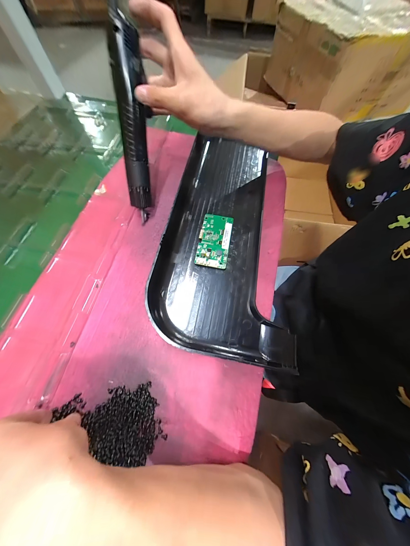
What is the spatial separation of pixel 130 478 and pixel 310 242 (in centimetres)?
77.0

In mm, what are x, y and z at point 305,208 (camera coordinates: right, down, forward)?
(680, -434, 1264)

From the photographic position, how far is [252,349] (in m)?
0.237

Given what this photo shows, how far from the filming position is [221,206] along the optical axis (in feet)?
1.087

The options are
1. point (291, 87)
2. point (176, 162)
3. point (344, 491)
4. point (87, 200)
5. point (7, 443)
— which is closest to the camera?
point (7, 443)

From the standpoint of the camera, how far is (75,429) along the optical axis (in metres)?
0.141

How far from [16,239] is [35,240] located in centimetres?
2.5

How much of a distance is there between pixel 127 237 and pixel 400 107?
4.132 feet

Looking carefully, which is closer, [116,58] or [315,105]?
[116,58]

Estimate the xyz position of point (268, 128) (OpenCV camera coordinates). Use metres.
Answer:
(0.096, -0.219, 0.283)

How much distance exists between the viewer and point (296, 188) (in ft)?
3.730

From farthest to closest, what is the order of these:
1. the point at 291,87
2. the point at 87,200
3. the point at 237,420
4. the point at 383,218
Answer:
the point at 291,87, the point at 87,200, the point at 383,218, the point at 237,420

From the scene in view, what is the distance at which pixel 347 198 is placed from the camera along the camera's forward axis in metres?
0.312

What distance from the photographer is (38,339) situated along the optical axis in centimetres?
23.8

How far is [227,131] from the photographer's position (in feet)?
0.889

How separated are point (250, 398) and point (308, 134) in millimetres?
397

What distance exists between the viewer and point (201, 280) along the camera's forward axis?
0.892 feet

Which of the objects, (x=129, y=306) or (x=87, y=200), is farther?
(x=87, y=200)

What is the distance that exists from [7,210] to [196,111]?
352 millimetres

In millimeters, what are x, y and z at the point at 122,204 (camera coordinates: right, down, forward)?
(-141, -118, 321)

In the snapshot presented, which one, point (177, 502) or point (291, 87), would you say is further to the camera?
point (291, 87)

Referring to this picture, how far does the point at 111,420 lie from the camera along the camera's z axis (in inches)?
7.97

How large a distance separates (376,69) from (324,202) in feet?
2.072
